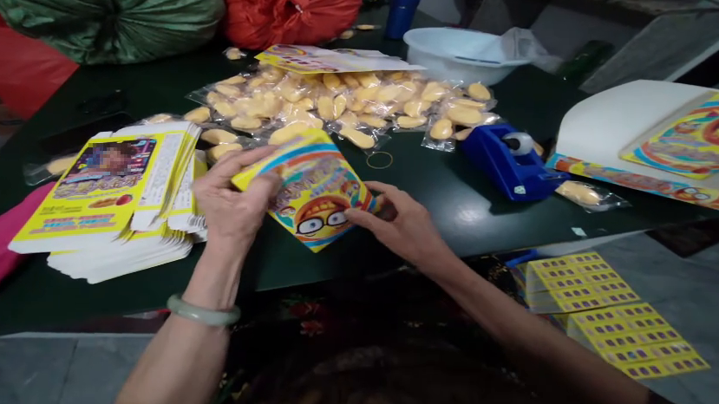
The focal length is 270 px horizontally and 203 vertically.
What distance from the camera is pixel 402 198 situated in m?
0.316

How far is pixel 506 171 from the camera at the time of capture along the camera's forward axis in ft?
1.431

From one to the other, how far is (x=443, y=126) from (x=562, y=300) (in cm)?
68.8

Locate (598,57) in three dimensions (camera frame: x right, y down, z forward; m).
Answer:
(1.430, -1.162, 1.704)

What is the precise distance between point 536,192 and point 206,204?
430 millimetres

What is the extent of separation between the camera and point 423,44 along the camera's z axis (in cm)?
58.7

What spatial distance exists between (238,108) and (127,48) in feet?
1.367

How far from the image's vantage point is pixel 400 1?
2.304ft

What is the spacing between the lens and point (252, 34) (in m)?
0.570

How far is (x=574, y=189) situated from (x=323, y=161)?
15.90 inches

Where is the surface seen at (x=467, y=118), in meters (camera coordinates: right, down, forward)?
(0.195, -0.203, 0.508)

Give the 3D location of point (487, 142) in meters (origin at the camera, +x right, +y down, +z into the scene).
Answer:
(0.197, -0.127, 0.450)

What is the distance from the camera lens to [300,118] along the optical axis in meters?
0.459

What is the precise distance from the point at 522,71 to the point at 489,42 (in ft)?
1.652

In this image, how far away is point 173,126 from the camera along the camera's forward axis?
0.334 metres

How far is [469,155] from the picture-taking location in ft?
1.636

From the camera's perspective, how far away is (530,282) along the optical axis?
0.913 m
